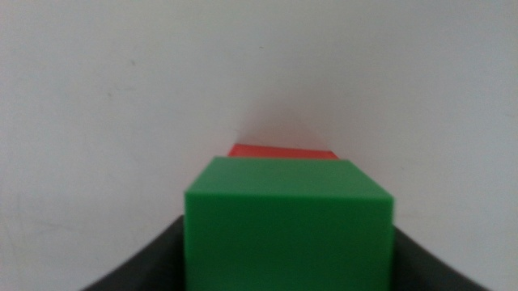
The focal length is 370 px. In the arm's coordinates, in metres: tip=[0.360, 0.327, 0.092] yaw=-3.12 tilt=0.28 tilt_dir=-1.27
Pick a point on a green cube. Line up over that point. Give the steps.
Green cube: at (288, 235)
Going straight down, the gripper lands at: (279, 243)
Gap right in the image: about 0.002 m
Gap up in the image: about 0.012 m
Image right, in the arm's axes = (cos(yaw), sin(yaw)) = (cos(-3.12), sin(-3.12)) = (-1.000, -0.022)
Image up, in the arm's axes = (-sin(yaw), cos(yaw)) = (0.022, -1.000)
Move = gap right * image right + gap up * image up = 0.002 * (-1.000, -0.022) + 0.012 * (0.022, -1.000) = (-0.002, -0.012) m
Target = tip + move = (0.360, 0.327) + (-0.002, -0.012) = (0.358, 0.315) m
Length of the move = sqrt((-0.002)^2 + (-0.012)^2) = 0.012 m
Lined up before moving (within 0.02 m)? 0.012 < 0.02, so yes
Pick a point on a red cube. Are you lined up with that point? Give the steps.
Red cube: at (282, 152)
Going straight down, the gripper lands at: (279, 243)
Gap right in the image: about -0.002 m
Gap up in the image: about 0.023 m
Image right, in the arm's axes = (cos(yaw), sin(yaw)) = (cos(-3.12), sin(-3.12)) = (-1.000, -0.022)
Image up, in the arm's axes = (-sin(yaw), cos(yaw)) = (0.022, -1.000)
Move = gap right * image right + gap up * image up = -0.002 * (-1.000, -0.022) + 0.023 * (0.022, -1.000) = (0.003, -0.023) m
Target = tip + move = (0.360, 0.327) + (0.003, -0.023) = (0.363, 0.304) m
Length of the move = sqrt(0.003^2 + (-0.023)^2) = 0.023 m
Lined up (within 0.02 m)? 0.023 >= 0.02, so no
